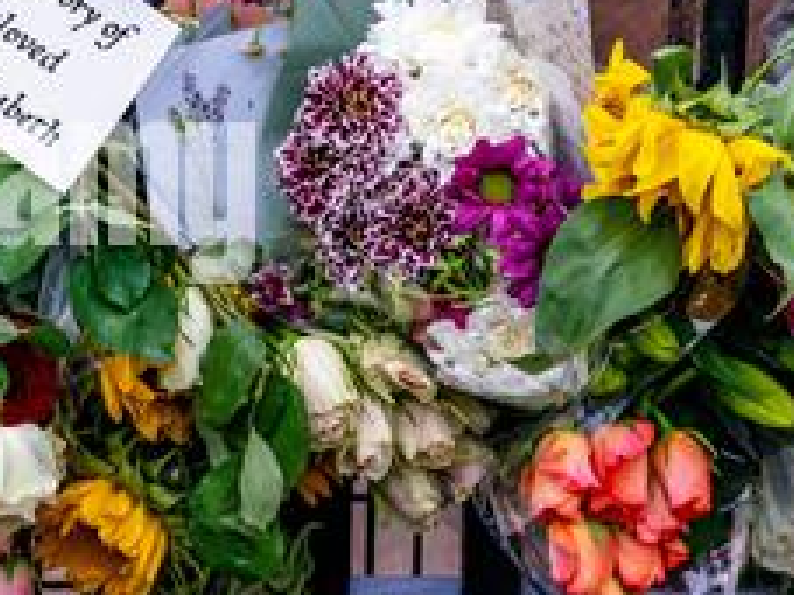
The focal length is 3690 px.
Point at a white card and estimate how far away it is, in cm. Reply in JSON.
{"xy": [5, 29], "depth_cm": 196.4}
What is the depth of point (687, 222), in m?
1.880
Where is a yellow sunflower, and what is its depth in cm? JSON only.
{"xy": [673, 166], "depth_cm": 184.6}
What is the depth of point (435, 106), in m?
1.924
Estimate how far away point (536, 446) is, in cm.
197.0
